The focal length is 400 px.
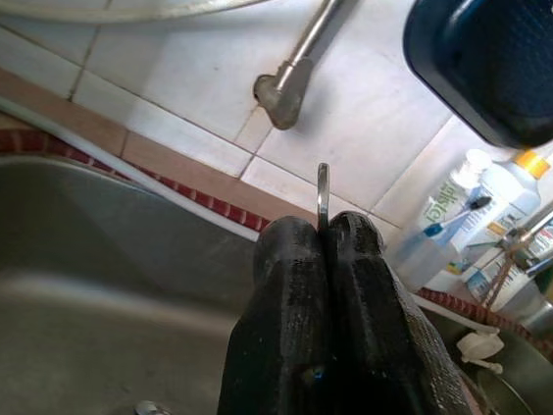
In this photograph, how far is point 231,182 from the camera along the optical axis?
17.49 inches

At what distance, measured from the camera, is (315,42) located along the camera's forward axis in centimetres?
36.3

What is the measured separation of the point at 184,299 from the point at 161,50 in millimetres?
254

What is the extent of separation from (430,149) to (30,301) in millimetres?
472

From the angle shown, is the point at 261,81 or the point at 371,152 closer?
the point at 261,81

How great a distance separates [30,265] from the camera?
1.160ft

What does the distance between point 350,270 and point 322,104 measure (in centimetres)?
38.1

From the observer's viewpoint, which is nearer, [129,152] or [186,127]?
[129,152]

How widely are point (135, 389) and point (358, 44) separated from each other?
1.316 ft

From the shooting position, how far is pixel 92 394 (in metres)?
0.343

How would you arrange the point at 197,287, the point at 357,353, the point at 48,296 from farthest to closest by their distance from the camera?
1. the point at 197,287
2. the point at 48,296
3. the point at 357,353

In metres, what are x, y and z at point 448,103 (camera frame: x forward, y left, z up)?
(0.463, -0.207, 0.125)

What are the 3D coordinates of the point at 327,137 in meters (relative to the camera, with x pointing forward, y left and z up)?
(0.456, -0.060, 0.080)

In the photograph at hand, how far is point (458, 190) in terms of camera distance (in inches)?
16.36

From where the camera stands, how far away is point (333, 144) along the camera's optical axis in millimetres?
464

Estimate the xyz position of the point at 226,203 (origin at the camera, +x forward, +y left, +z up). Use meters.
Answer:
(0.403, 0.050, 0.004)

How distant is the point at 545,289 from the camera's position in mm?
601

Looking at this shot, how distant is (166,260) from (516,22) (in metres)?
0.416

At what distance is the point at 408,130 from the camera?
47.6 cm

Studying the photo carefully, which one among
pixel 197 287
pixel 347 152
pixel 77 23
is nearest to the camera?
pixel 77 23

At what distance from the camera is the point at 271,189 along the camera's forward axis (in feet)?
1.567

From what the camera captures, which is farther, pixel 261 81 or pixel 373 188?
pixel 373 188

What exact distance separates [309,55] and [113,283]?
0.294 metres
